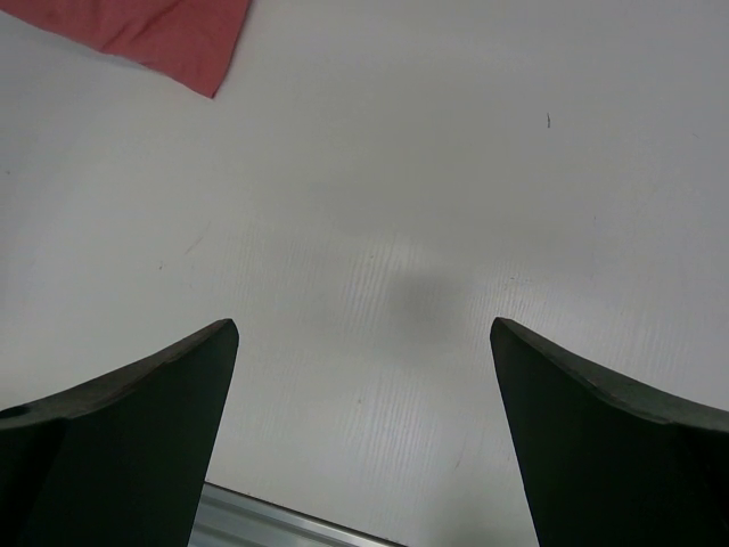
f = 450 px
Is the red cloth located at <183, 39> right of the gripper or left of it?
Left.
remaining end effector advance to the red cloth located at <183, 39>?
38.4 centimeters.
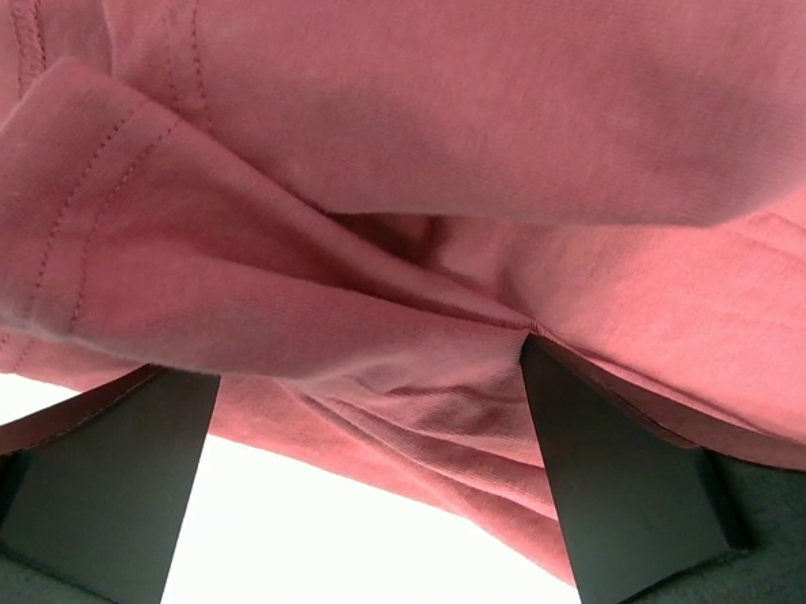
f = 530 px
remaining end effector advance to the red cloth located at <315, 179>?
1.9 centimeters.
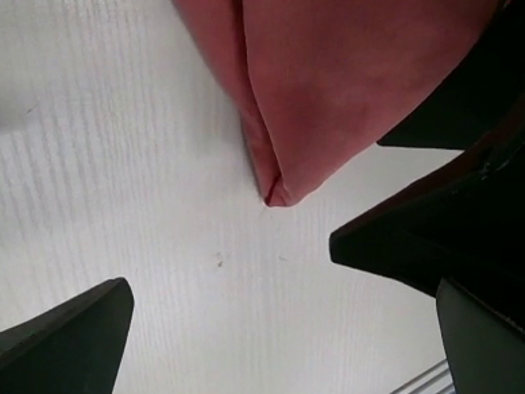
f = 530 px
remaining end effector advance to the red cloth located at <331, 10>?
11.1 centimeters.
